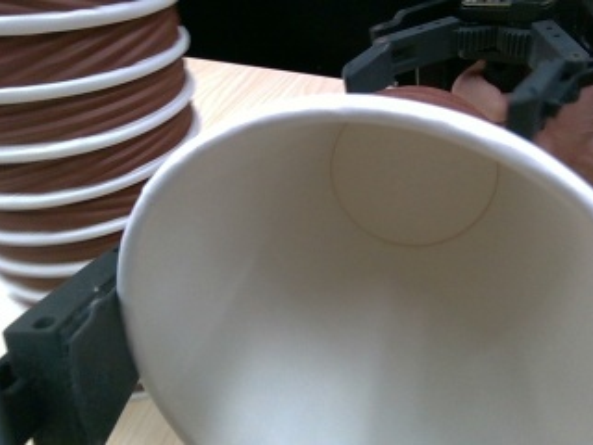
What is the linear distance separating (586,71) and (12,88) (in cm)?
20.3

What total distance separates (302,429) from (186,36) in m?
0.127

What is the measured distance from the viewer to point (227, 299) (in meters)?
0.079

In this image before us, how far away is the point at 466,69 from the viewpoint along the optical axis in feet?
0.744

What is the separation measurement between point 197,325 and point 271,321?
18 mm

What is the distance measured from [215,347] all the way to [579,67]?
179mm

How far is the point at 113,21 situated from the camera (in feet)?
0.338

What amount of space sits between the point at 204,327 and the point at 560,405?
61mm

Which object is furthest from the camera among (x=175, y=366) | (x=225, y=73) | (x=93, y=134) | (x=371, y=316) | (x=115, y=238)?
(x=225, y=73)

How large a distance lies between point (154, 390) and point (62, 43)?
85mm

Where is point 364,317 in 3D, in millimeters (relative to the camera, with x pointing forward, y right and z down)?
(92, 16, 22)

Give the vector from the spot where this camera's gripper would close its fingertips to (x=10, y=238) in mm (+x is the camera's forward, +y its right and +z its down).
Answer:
(12, -102, -3)

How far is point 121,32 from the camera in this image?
4.28 inches

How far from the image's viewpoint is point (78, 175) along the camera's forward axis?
0.387ft

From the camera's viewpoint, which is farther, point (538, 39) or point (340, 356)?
point (538, 39)

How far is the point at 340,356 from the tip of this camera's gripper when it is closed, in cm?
3.4

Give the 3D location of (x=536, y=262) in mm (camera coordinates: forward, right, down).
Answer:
(70, 43, 7)

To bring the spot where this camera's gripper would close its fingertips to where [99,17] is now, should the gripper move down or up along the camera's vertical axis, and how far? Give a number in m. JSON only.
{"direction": "up", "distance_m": 0.058}

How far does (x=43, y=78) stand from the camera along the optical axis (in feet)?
0.331

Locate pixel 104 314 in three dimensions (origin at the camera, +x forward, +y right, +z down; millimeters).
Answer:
(60, -28, 13)

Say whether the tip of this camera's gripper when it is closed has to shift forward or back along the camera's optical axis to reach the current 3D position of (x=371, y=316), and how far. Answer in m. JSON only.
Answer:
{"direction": "back", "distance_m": 0.020}

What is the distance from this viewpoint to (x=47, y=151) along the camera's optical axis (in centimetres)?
10.9

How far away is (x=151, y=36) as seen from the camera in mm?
118

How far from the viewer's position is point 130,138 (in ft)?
0.397

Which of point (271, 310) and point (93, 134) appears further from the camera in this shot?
point (93, 134)

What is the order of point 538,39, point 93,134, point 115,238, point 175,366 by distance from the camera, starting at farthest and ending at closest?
point 538,39
point 115,238
point 93,134
point 175,366

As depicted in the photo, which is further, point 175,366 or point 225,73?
point 225,73
